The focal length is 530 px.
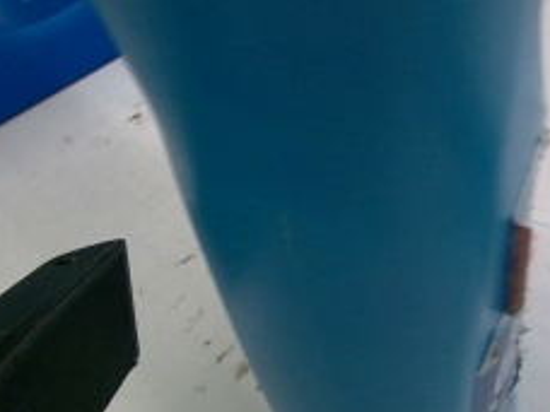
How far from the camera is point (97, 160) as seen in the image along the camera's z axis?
304 mm

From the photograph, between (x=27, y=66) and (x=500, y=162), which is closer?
(x=500, y=162)

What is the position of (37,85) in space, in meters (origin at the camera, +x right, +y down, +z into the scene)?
(-0.153, -0.078, 0.364)

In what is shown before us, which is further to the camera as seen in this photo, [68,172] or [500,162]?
[68,172]

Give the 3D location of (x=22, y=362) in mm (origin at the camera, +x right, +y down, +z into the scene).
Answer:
(-30, 19, 65)

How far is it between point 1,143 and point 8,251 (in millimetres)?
106

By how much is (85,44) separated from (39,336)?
0.345m

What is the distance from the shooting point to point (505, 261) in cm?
6.3

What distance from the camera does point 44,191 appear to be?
0.965 ft

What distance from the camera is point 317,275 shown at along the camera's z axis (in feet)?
0.197

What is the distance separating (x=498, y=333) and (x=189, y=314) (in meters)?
0.152

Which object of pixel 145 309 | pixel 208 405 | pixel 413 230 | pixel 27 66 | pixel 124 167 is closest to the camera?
pixel 413 230

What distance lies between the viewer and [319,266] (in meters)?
0.059

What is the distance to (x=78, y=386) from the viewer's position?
0.077 metres

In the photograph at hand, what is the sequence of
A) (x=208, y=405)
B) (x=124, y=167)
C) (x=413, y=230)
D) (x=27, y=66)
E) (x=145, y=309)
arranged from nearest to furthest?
(x=413, y=230)
(x=208, y=405)
(x=145, y=309)
(x=124, y=167)
(x=27, y=66)

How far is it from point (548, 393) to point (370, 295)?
124 mm

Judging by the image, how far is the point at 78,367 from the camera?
7.7cm

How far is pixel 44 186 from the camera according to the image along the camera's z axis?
0.973ft

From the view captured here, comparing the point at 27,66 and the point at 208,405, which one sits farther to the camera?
the point at 27,66

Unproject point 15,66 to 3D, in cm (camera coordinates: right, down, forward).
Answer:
(-16.0, -8.7, 35.1)

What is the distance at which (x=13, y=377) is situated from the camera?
0.063 metres

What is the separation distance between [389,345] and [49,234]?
0.235m

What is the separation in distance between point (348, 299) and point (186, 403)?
13.8 cm
